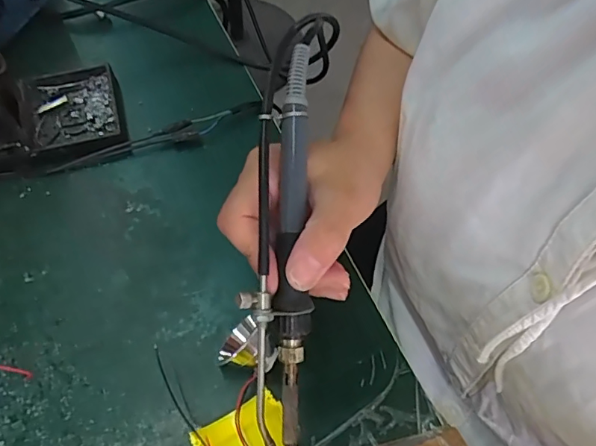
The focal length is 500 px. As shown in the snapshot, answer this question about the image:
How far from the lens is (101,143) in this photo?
0.36 metres

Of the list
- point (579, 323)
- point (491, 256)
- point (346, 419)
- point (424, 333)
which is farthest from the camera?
point (424, 333)

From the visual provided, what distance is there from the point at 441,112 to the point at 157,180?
206 millimetres

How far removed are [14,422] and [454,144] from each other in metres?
0.29

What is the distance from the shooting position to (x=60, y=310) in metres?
0.32

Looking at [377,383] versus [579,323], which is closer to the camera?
[579,323]

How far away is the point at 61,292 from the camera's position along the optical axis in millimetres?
322

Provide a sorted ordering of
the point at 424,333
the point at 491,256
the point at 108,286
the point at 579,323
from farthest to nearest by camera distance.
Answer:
the point at 424,333 > the point at 108,286 > the point at 491,256 > the point at 579,323

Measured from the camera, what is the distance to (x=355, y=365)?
314 mm

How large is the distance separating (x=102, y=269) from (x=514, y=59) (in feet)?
0.90

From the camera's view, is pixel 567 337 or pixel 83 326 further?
pixel 83 326

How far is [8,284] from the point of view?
0.32 m

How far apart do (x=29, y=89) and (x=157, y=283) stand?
0.587ft

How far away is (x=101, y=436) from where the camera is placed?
285mm

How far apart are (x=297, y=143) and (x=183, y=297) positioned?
14.0 centimetres

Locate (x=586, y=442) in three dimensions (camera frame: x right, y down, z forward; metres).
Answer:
(0.135, 0.103, 0.234)

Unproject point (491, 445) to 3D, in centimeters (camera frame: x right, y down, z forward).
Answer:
(14.0, 16.1, 35.8)

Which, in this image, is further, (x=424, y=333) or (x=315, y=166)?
(x=424, y=333)

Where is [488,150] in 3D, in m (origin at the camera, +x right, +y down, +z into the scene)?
(0.091, -0.035, 0.242)

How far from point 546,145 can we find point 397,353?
0.16m

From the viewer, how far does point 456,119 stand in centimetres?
25.9

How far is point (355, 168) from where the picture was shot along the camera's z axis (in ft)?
0.90

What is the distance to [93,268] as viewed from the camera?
331mm
